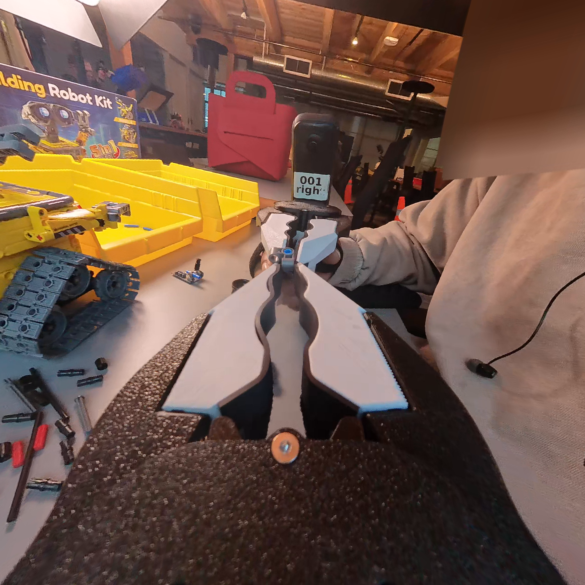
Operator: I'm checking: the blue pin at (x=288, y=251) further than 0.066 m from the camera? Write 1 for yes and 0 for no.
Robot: 1
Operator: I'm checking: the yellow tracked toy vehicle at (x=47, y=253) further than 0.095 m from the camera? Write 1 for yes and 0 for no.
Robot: 1
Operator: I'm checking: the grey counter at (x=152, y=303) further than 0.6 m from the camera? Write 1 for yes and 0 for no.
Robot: 0
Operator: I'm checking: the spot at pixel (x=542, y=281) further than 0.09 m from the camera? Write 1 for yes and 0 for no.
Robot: 1
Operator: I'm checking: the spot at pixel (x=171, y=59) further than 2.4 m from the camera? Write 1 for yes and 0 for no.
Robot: 1
